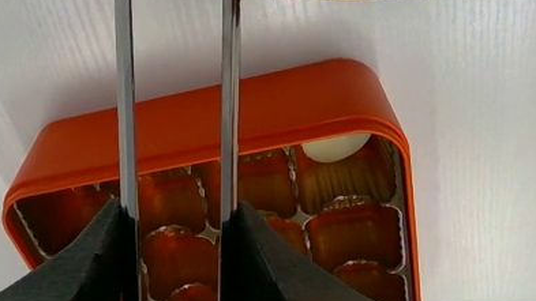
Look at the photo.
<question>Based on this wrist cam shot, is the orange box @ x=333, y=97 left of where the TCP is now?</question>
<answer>No</answer>
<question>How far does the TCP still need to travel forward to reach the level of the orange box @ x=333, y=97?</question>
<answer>The orange box @ x=333, y=97: 7.7 centimetres.</answer>
